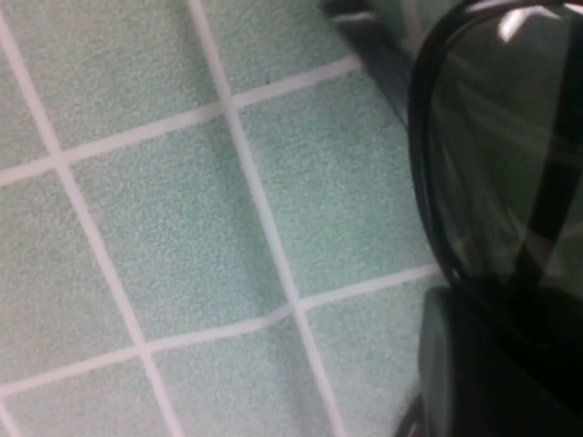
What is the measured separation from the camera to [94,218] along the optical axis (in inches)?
5.01

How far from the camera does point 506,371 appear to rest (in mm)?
77

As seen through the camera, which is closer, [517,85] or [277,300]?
[517,85]

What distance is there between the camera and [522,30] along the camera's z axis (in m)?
0.108

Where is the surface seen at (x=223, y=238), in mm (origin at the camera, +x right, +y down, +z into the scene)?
(-15, 2, 128)

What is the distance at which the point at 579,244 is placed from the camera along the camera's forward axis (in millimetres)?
120

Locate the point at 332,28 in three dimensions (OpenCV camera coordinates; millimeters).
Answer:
(9, -41, 113)

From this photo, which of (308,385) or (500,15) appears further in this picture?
(308,385)

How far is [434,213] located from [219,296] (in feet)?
0.175

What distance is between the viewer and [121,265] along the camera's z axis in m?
0.131

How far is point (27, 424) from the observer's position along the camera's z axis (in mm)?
146

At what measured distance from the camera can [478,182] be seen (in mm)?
118

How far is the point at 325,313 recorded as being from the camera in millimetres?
133

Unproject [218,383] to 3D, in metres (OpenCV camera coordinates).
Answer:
(-0.018, 0.039, 0.140)

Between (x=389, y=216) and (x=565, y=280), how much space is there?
1.60 inches

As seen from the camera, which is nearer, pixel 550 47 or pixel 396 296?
pixel 550 47

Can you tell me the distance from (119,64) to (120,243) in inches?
1.58

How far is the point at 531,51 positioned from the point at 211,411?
11.1 centimetres

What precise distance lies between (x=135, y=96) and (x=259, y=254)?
0.145 ft

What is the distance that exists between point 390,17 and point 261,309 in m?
0.071

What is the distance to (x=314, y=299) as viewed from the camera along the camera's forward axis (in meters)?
0.132
